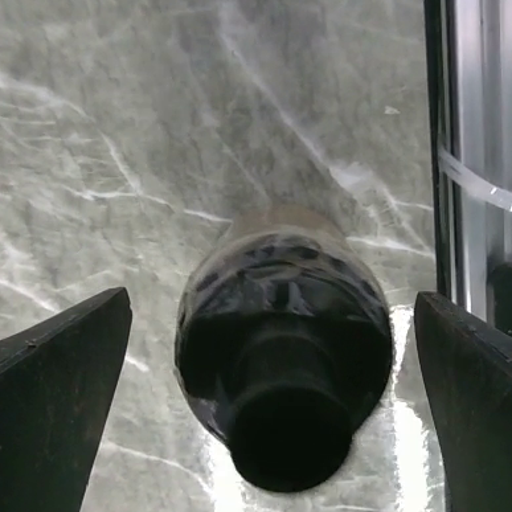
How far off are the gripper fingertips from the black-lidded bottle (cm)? 3.2
